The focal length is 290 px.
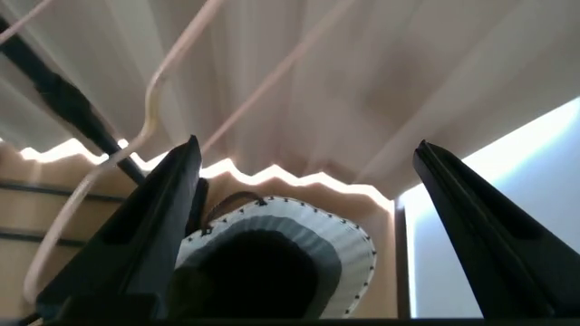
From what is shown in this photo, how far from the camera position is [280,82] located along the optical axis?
65.4 centimetres

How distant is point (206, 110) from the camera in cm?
75.5

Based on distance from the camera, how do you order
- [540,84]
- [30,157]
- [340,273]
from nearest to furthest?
[540,84] → [340,273] → [30,157]

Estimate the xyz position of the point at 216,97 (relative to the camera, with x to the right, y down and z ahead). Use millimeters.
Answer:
(-178, -162, 714)

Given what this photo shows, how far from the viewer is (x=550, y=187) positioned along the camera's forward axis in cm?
58.0

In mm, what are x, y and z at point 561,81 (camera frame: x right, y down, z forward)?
(499, -151, 530)

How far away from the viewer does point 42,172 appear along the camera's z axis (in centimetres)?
105.2

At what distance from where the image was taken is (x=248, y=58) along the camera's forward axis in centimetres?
57.5

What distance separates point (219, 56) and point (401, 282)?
38.25 inches

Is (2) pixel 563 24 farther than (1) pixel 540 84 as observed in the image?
No

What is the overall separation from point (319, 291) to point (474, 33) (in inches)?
28.16

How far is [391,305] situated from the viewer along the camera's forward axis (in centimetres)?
105.1

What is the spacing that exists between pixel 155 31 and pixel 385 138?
0.61 m

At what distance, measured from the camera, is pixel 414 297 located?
0.96m

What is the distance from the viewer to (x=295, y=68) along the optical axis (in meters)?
0.60

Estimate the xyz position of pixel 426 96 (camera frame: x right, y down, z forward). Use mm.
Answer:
(297, -145, 630)

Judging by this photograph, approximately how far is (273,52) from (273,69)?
50 millimetres

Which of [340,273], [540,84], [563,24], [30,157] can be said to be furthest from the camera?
[30,157]

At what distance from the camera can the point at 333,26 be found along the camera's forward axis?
49.5 centimetres

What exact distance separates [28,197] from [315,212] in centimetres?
103.9

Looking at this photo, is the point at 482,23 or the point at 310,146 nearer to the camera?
the point at 482,23

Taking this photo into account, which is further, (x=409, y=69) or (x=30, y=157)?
(x=30, y=157)

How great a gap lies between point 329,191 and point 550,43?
32.10 inches
